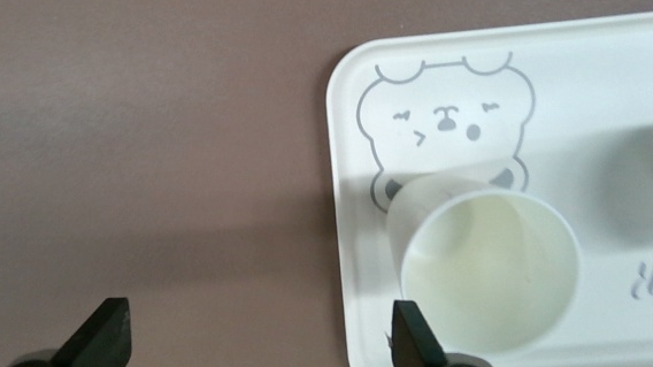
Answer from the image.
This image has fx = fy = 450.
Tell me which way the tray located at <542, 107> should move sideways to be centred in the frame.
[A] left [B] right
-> [A] left
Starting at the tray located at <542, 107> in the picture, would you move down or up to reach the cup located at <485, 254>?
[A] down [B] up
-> [A] down
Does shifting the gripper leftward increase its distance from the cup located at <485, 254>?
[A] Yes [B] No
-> [A] Yes
